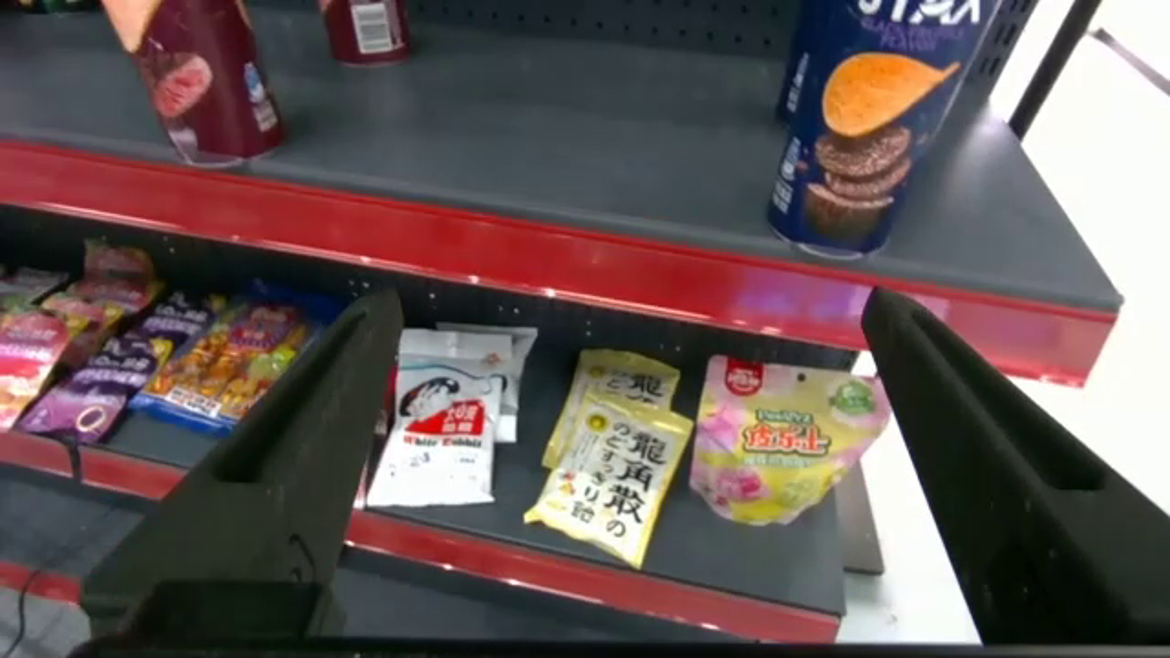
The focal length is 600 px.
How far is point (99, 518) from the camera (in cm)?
102.1
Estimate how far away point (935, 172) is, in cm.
38.5
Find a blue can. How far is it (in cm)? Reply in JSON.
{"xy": [887, 48], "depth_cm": 24.5}
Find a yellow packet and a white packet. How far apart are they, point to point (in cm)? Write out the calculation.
Yellow packet: pixel (607, 485), depth ~ 67.2 cm
White packet: pixel (432, 472), depth ~ 67.6 cm
Offset in the image plane ~ 19.7 cm
Depth offset = 67.6 - 67.2 = 0.4 cm
Distance = sqrt(offset in the image plane**2 + depth offset**2) = sqrt(19.7**2 + 0.4**2) = 19.7 cm
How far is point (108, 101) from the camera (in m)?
0.430
